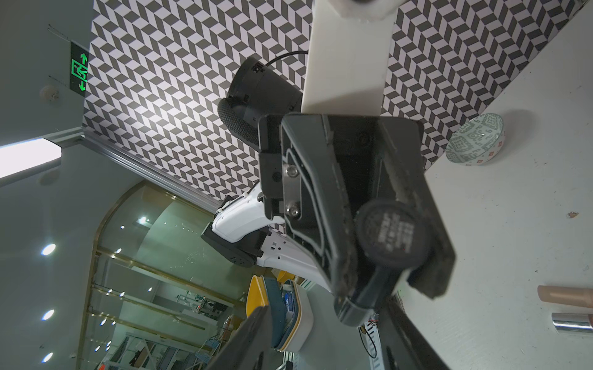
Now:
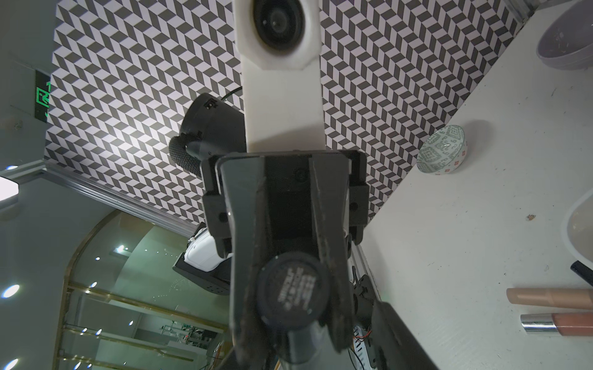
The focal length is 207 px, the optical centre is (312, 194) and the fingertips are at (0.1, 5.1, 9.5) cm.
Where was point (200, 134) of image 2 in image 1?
[247, 98]
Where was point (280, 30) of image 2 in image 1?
out of view
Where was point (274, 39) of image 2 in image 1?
out of view
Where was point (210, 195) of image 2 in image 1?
[266, 152]
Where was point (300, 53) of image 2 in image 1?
[383, 0]
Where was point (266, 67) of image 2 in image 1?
[346, 13]
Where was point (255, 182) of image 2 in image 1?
[324, 136]
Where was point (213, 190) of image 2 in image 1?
[269, 148]
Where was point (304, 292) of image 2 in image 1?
[404, 237]
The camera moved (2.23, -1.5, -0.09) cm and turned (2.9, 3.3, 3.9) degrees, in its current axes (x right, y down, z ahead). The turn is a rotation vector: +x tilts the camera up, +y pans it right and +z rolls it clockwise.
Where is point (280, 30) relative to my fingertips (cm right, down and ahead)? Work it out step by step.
Same point in image 1: out of view, so can't triangulate
Depth by eye ≈ 9.2 cm
Right of the camera ≈ -1.5 cm
Down from the camera ≈ -6.8 cm
From the fingertips = (right, down, depth) - fingertips = (-1.5, -6.8, 9.2) - (0.1, 5.1, 9.5) = (-1.6, -11.9, -0.3) cm
Would closing now pinch that exact spot? no
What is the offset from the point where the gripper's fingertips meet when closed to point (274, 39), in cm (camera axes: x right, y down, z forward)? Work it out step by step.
Same point in image 1: out of view, so can't triangulate
Depth by eye ≈ 9.3 cm
Right of the camera ≈ -1.7 cm
Down from the camera ≈ -6.5 cm
From the fingertips = (right, down, depth) - fingertips = (-1.7, -6.5, 9.3) - (0.1, 5.1, 9.5) = (-1.8, -11.6, -0.2) cm
Would closing now pinch that exact spot? no
